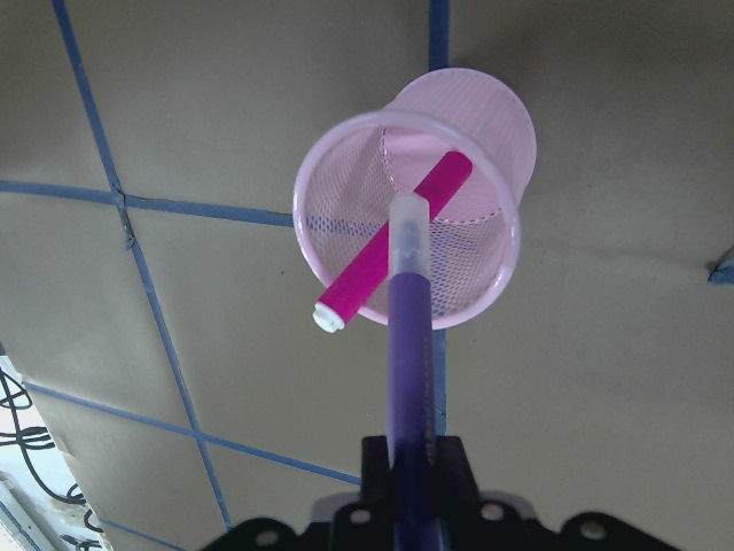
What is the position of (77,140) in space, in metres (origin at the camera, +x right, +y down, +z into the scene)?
(-0.206, -0.094, 0.371)

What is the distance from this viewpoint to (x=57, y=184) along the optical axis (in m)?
0.401

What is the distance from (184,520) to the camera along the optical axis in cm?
62.2

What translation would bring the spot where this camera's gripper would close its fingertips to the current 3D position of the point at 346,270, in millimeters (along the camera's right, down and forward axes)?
(-22, -60, 57)

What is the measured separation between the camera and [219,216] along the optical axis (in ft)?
1.183

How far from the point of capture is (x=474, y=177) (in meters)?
0.270

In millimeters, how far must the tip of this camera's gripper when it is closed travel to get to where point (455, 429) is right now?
237

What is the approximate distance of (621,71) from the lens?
23.5 centimetres

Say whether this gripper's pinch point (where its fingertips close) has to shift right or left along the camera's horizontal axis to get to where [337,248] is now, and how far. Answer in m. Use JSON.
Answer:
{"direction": "left", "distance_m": 0.027}

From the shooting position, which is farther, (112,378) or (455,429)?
(112,378)

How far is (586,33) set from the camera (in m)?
0.232

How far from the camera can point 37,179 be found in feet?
1.334

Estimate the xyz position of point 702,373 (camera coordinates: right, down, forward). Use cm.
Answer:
(18.4, 5.5, 29.5)

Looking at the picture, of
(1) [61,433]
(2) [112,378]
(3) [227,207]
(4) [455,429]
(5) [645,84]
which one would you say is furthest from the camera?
(1) [61,433]

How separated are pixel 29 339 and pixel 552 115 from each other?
534 millimetres

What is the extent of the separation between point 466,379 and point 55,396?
467 mm

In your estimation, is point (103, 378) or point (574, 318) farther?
point (103, 378)

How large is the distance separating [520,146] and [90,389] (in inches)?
19.65

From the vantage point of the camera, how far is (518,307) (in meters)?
0.314

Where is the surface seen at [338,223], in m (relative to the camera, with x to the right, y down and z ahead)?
(-0.015, -0.023, 0.236)

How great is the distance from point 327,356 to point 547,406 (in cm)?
15.7

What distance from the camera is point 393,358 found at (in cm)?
16.4

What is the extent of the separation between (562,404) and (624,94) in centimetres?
19.3

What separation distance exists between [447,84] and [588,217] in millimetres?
102

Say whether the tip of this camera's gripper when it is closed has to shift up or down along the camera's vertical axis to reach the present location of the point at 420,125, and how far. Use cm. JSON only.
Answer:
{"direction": "up", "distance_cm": 11.0}

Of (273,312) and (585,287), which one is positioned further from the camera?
(273,312)

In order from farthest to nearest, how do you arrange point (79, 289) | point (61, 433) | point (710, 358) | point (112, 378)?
point (61, 433) > point (112, 378) > point (79, 289) > point (710, 358)
